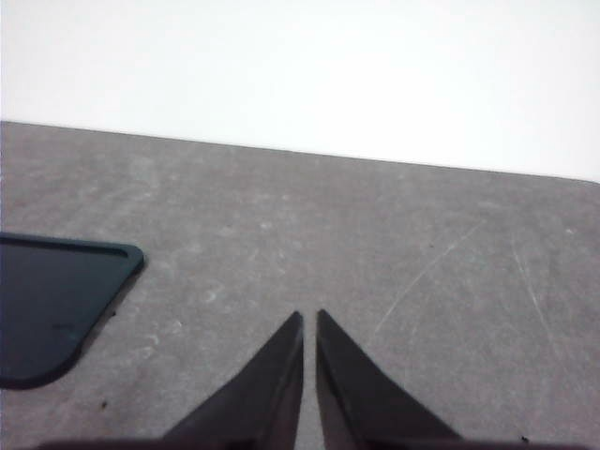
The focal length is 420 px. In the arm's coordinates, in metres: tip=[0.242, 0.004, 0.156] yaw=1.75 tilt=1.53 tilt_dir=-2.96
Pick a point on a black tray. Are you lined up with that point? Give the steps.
Black tray: at (47, 304)
Where the gripper would land if it went straight down: below the picture
Error right in the picture ≈ -0.194 m
Error up in the picture ≈ 0.171 m
Picture right, in the arm's axes = (cos(yaw), sin(yaw)) = (cos(1.75), sin(1.75)) = (-0.178, 0.984)
Picture up, in the arm's axes = (-sin(yaw), cos(yaw)) = (-0.984, -0.178)
Move = error right × picture right + error up × picture up = -0.194 × (-0.178, 0.984) + 0.171 × (-0.984, -0.178) = (-0.134, -0.221) m
New position = tip + move = (0.242, 0.004) + (-0.134, -0.221) = (0.108, -0.217) m
Distance to move = √((-0.134)² + (-0.221)²) = 0.258 m
Lined up (within 0.02 m)? 0.258 ≥ 0.02, so no
